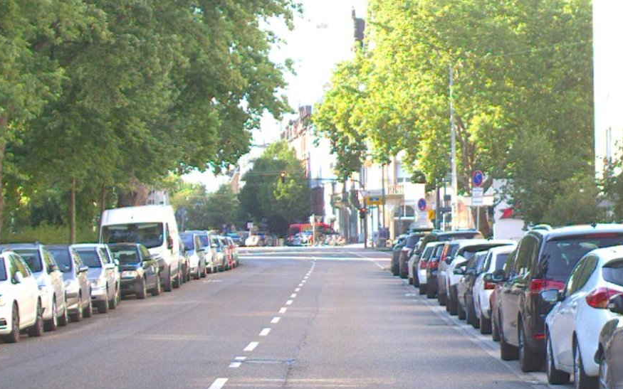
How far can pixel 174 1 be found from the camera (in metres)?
72.1

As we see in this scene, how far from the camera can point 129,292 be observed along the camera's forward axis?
52339mm

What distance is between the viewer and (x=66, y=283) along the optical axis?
42.5 meters

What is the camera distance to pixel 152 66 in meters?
76.3

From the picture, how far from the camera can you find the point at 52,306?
3890cm

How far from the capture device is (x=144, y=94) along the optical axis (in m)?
76.8

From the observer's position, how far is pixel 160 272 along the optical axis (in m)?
62.2
